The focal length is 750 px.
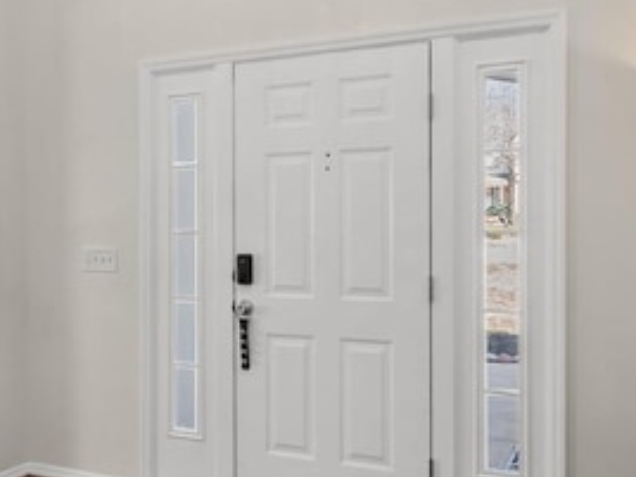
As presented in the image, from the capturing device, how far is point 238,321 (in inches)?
128

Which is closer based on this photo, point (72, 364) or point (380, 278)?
point (380, 278)

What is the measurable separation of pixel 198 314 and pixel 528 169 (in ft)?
5.05

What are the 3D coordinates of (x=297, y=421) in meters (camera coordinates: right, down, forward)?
(-0.09, 0.78, 3.17)

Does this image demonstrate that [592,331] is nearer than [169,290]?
Yes

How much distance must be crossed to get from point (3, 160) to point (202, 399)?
4.92 feet

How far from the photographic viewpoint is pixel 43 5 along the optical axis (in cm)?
365

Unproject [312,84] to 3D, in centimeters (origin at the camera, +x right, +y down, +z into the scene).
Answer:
(-3, -64, 313)

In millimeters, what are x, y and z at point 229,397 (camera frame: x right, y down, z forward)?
(-398, 704, 3265)

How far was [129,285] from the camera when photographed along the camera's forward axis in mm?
3461

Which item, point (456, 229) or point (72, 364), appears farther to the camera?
point (72, 364)

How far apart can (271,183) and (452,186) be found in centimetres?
76

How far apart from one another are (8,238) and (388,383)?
1954mm

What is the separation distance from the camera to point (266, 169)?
3.19m

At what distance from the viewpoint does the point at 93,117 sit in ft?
11.6

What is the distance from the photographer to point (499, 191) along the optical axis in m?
2.88

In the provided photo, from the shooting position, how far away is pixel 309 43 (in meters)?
3.11

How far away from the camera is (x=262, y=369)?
322 cm

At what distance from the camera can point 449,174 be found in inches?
115

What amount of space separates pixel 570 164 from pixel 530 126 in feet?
0.69

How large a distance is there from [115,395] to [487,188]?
196 cm
